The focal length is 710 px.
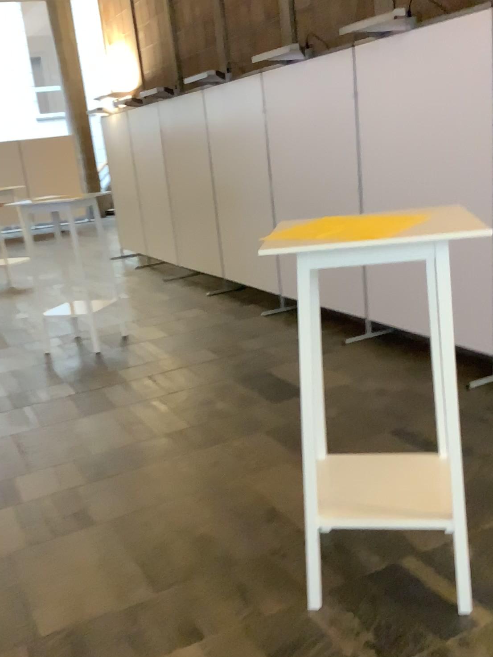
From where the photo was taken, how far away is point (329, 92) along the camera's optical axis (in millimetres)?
4942

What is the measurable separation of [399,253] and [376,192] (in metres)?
2.83

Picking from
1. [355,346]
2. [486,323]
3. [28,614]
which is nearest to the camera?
[28,614]

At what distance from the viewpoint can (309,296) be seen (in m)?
2.44

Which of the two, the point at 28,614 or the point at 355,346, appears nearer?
the point at 28,614

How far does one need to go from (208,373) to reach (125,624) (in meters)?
2.52

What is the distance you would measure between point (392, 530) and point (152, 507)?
1.05m

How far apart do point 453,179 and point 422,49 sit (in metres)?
0.75

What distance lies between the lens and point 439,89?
3.98 meters

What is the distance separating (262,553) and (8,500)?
1.30 metres

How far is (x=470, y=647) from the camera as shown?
203 cm

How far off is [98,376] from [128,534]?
2.15 m

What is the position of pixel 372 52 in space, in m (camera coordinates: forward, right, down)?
(4.45, 0.77, -1.69)

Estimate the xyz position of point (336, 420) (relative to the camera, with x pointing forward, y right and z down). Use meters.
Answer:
(3.76, 0.47, 0.49)

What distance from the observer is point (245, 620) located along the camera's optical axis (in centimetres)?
224

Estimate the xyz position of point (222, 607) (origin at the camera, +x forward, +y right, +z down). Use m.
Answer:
(2.32, -0.08, 0.92)

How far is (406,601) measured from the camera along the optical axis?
226 centimetres

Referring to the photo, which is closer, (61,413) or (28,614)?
(28,614)

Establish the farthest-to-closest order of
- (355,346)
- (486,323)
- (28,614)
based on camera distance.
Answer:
1. (355,346)
2. (486,323)
3. (28,614)

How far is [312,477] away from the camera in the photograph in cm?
222

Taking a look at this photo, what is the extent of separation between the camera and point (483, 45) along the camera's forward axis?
3.64 meters

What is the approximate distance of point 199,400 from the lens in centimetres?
426
